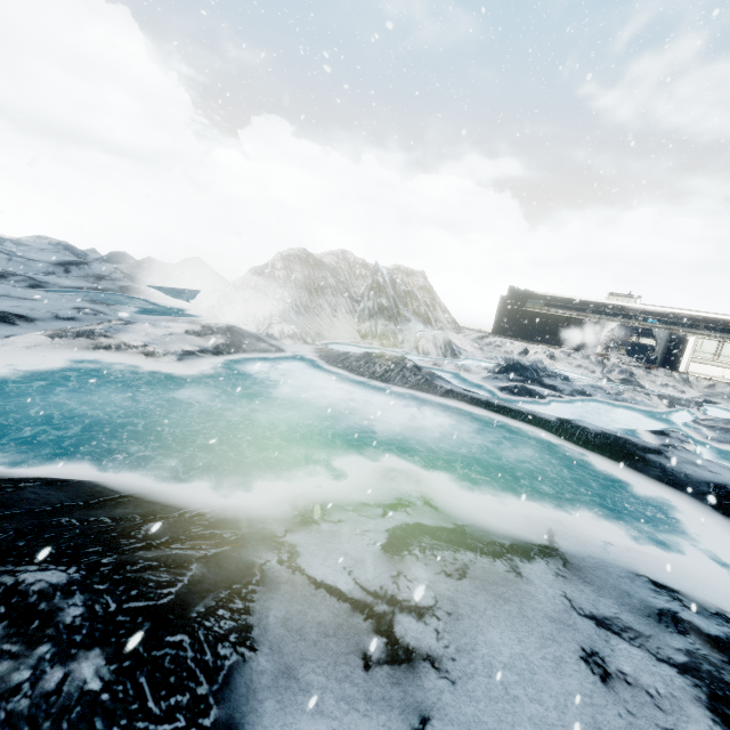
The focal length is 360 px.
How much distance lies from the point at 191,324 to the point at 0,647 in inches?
579

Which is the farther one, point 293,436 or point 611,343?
point 611,343

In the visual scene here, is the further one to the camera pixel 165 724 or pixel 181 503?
pixel 181 503

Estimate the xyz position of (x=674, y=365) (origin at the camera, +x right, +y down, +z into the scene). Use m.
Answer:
(22.75, 0.04, 26.81)

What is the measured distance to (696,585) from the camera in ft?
16.8

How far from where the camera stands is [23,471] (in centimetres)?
525

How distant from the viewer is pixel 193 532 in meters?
3.95

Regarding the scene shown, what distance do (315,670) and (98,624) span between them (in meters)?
1.68

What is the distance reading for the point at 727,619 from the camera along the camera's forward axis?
442 cm

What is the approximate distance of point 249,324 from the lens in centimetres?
1933

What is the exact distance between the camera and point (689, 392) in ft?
75.0

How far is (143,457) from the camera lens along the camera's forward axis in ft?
21.0

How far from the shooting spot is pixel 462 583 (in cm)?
396

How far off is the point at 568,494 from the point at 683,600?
119 inches

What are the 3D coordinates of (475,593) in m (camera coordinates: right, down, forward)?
(1.17, 2.42, 3.87)

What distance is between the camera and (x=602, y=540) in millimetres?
5891

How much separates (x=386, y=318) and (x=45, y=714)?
23.0 meters

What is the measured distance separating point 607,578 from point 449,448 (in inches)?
180

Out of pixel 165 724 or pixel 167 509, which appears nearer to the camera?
pixel 165 724

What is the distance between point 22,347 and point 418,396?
11902mm

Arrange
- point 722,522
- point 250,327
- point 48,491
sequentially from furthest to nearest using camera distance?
point 250,327, point 722,522, point 48,491

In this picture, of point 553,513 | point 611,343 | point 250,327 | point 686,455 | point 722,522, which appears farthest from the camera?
point 611,343

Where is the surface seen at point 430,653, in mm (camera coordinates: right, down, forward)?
(583, 2560, 3244)
